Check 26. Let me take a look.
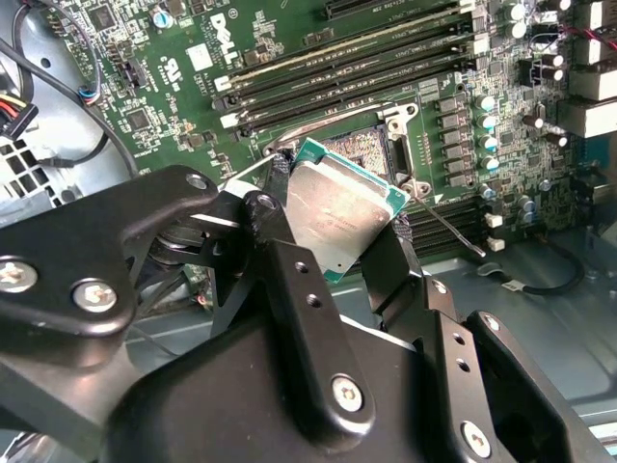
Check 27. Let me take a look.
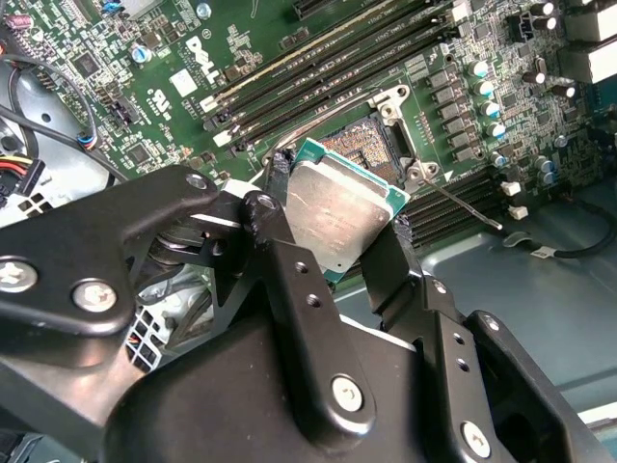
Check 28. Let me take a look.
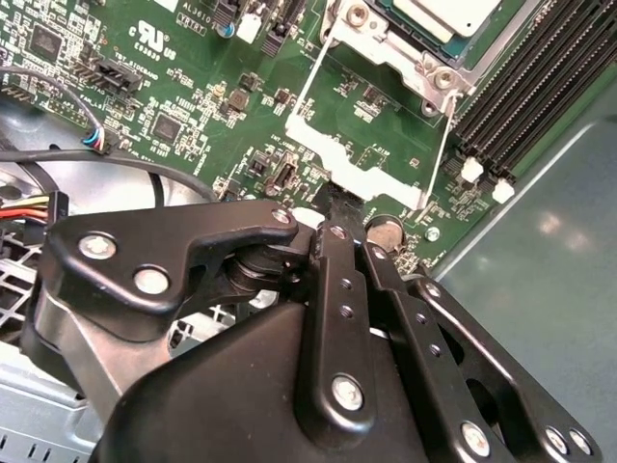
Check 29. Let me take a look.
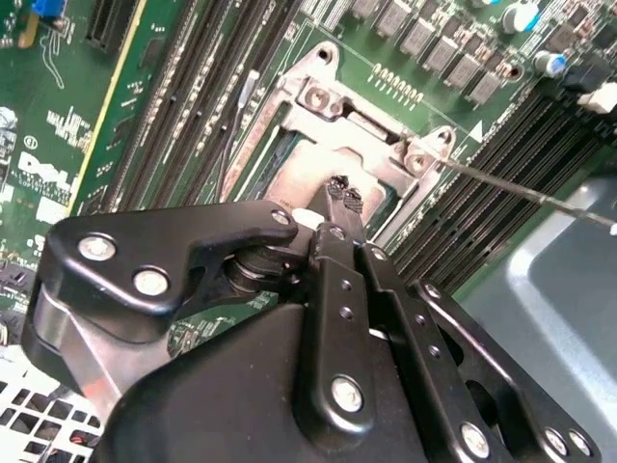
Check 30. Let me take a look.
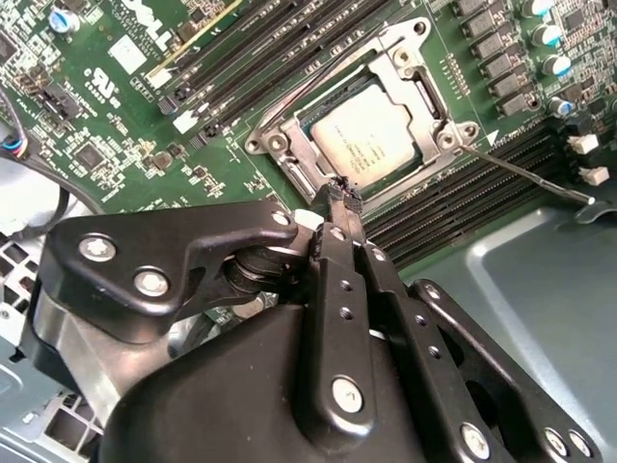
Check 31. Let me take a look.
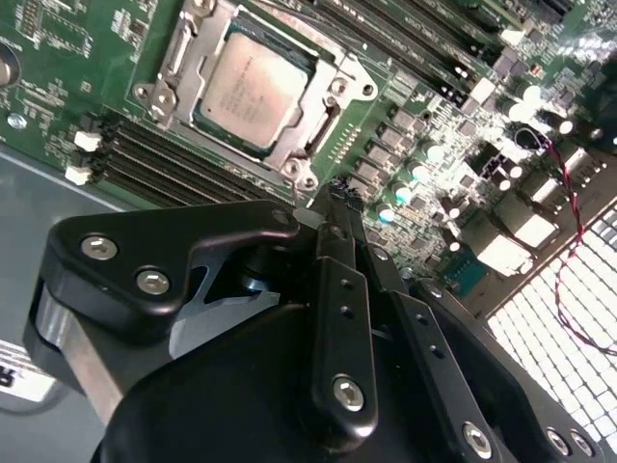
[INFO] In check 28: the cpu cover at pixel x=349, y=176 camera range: 190mm
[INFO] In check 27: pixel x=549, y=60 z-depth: 225mm
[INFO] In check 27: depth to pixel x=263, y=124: 239mm
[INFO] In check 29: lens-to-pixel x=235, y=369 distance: 65mm
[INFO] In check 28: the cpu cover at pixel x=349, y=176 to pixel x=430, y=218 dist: 52mm
